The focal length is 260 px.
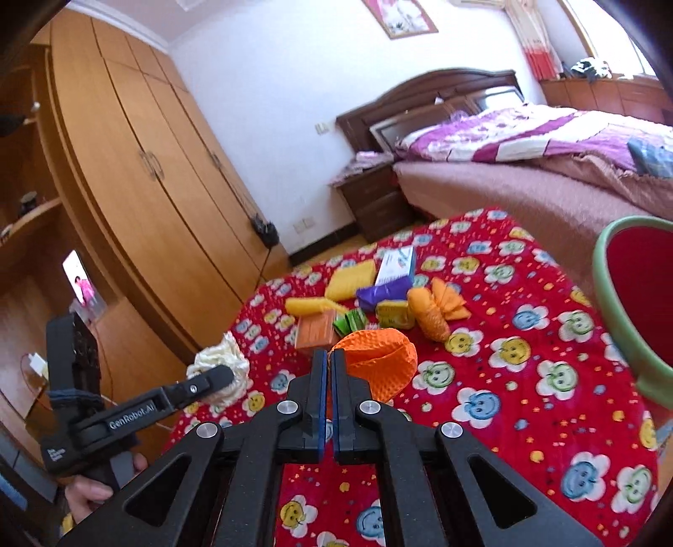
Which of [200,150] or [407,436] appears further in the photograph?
[200,150]

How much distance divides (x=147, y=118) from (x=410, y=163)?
158.8 centimetres

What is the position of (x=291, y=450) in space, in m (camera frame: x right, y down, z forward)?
(-0.012, 0.049, 0.067)

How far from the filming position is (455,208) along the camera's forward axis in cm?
108.4

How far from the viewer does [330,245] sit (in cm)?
222.2

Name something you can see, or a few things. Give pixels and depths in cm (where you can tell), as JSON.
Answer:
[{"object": "orange foam net", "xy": [382, 365]}, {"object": "wooden wardrobe", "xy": [147, 167], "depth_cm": 74.5}, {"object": "red liner", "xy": [646, 298]}, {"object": "bag", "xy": [223, 357], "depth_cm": 20.5}, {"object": "purple wrapper", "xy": [382, 293], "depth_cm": 32.2}]

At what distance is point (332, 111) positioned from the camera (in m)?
1.738

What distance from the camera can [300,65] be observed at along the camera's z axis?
60.09 inches

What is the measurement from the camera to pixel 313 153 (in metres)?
1.886

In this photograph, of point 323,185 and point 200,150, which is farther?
point 323,185

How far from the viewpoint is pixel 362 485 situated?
0.519 ft

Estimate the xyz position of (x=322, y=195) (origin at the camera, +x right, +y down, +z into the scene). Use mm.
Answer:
(-66, -756, 2045)

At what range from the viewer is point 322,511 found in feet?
0.488

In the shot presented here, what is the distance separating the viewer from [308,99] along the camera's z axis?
1675 mm

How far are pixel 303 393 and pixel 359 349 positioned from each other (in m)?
0.046

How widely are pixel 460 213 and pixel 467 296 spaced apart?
965 millimetres

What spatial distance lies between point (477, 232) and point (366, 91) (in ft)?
6.587

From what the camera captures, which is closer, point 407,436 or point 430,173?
point 407,436
